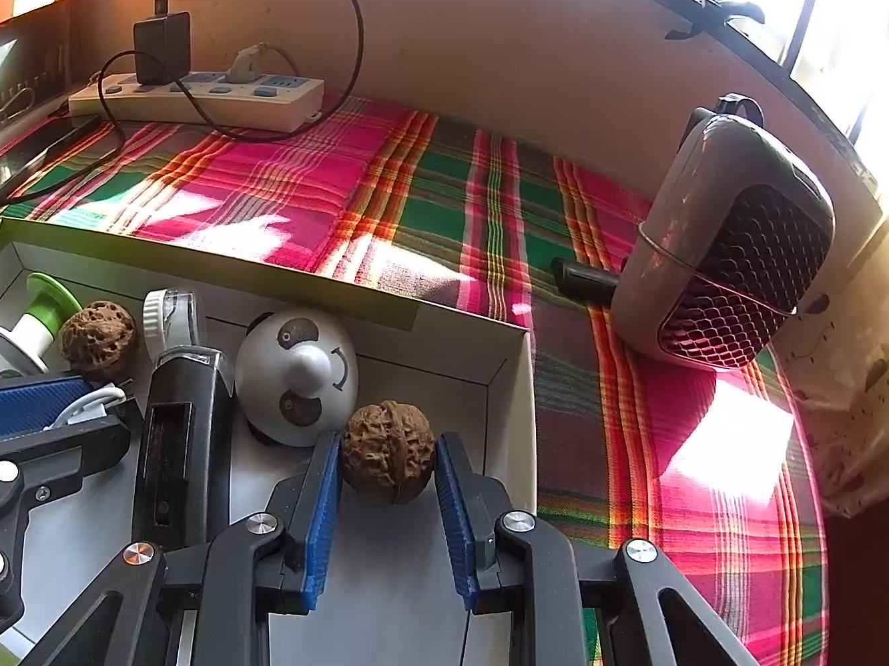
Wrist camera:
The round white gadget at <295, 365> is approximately 0.039 m in width.
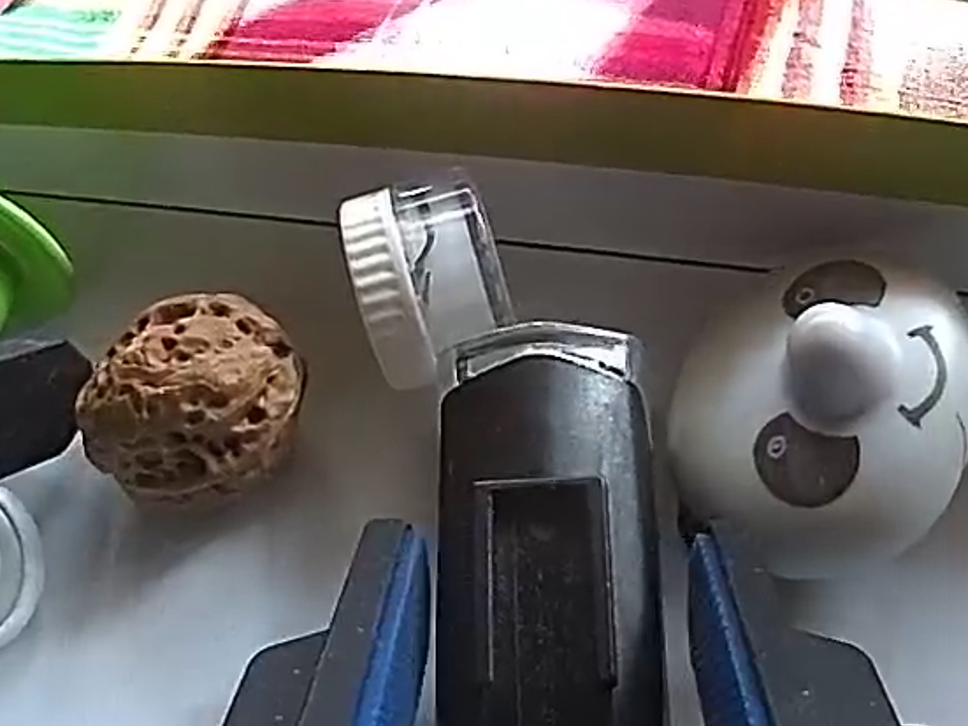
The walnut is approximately 0.026 m in width.
